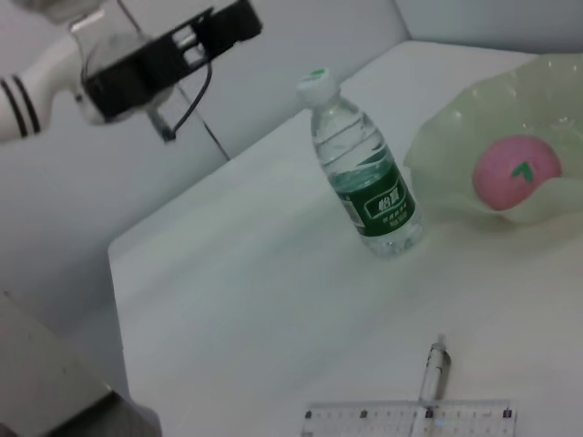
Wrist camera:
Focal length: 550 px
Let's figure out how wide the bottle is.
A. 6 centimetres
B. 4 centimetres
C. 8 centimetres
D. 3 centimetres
A
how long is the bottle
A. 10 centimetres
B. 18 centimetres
B
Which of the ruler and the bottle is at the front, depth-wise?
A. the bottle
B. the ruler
B
